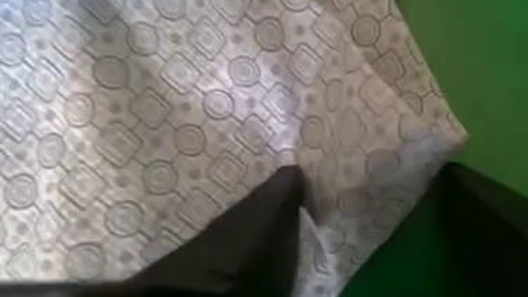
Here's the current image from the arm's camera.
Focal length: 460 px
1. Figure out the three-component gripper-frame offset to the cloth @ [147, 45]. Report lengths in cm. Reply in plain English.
That's 5.6 cm to the left, 3.2 cm up and 1.9 cm forward.
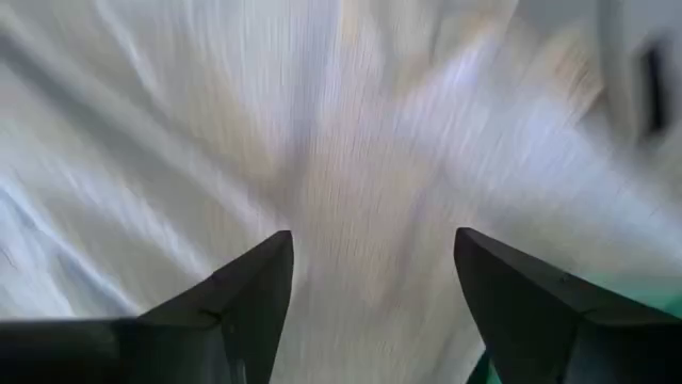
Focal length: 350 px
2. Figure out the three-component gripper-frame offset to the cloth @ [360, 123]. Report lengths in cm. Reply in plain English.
That's 0.2 cm to the left, 3.0 cm up and 6.8 cm forward.
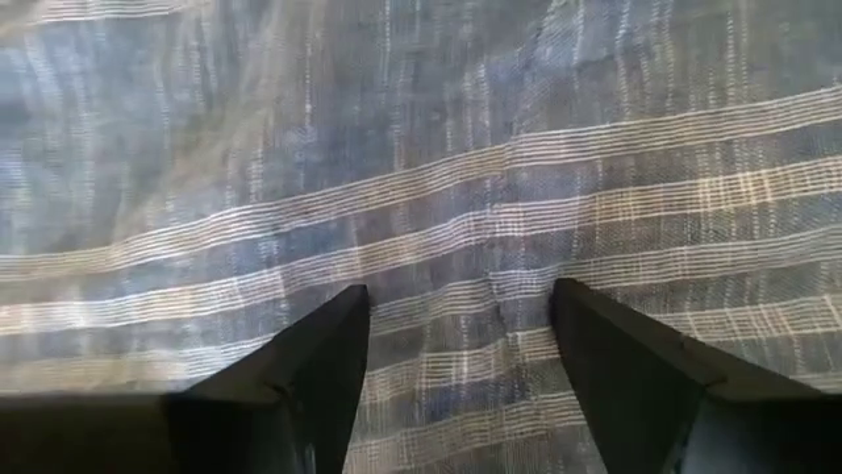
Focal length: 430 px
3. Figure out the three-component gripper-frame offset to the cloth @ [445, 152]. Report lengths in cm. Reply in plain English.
That's 0.5 cm to the left, 3.8 cm up and 1.3 cm forward.
